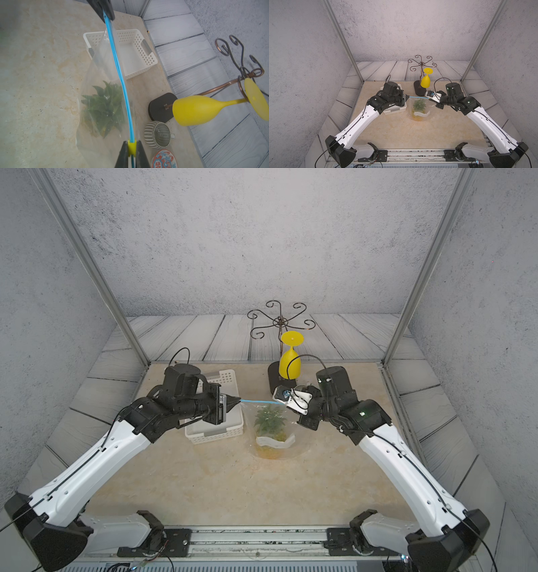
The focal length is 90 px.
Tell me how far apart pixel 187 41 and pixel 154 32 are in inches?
8.82

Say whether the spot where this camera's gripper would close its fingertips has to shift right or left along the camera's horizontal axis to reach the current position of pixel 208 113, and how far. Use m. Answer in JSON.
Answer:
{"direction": "right", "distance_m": 0.179}

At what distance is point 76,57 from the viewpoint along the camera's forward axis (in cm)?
39.0

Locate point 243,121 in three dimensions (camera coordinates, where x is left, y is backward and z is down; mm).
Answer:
(-455, -385, 124)

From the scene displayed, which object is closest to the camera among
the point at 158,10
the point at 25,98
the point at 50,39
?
the point at 25,98

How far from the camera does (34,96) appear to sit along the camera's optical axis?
0.296m

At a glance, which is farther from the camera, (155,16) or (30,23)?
(155,16)

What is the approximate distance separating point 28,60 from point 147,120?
49.1 centimetres

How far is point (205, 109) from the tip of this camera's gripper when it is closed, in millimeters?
216

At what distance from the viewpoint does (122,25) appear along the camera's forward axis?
564 mm

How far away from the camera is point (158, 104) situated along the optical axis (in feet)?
1.507

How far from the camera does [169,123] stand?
46.5cm

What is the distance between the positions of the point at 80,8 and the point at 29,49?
30.0 centimetres

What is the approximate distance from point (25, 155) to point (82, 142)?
0.134 metres

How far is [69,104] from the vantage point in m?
0.328

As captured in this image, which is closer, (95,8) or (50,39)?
(95,8)

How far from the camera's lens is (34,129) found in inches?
10.74

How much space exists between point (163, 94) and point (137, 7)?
0.581 meters

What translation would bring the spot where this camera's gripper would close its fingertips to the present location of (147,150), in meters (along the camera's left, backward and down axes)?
(-0.058, -0.284, 0.181)

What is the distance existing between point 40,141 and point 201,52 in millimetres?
705

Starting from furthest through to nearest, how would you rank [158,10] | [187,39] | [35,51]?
1. [158,10]
2. [187,39]
3. [35,51]

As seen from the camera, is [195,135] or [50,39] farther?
[195,135]

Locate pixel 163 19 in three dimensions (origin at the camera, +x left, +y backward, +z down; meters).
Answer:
(-0.189, -0.567, -0.389)

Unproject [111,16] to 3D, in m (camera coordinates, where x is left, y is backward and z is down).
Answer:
(0.025, -0.106, -0.077)

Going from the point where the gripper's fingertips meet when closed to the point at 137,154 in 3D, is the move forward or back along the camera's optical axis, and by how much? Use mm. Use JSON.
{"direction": "back", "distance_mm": 21}

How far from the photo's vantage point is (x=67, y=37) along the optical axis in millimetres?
399

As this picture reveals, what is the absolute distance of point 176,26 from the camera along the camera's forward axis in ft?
1.730
